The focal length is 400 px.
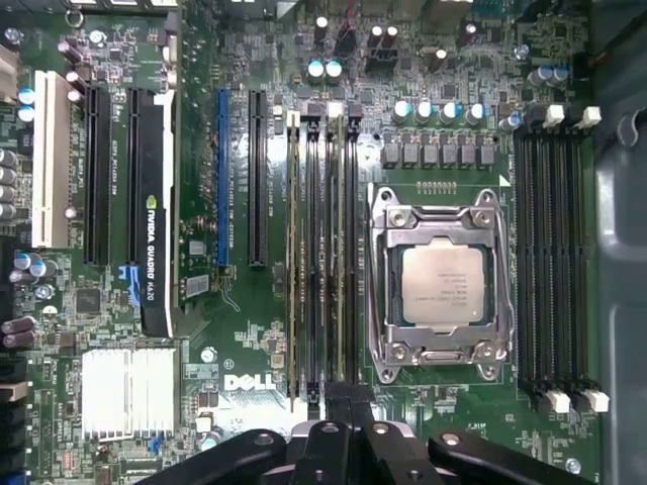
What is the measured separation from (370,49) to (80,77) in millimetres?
148

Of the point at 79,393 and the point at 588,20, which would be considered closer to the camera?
the point at 79,393

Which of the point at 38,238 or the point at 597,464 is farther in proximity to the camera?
the point at 597,464

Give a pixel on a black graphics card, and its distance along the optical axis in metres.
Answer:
[152,202], 0.139 metres

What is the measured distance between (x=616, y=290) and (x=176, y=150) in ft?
0.742

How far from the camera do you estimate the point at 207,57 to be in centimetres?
17.7

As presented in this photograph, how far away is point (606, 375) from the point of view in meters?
0.213

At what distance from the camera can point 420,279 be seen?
20.7 cm

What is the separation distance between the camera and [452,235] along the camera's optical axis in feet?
0.687

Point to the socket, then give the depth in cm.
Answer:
(437, 282), 20.7 cm

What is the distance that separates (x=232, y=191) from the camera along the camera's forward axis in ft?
0.689

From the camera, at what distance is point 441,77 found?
218 mm

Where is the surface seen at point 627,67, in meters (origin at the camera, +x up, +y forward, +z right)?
(0.092, 0.202, 0.155)

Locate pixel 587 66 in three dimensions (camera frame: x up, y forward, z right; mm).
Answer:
(102, 222, 149)

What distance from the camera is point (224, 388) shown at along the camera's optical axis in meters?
0.206

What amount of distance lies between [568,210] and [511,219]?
0.033m

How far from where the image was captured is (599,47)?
0.216 meters

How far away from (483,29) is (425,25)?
0.035 metres
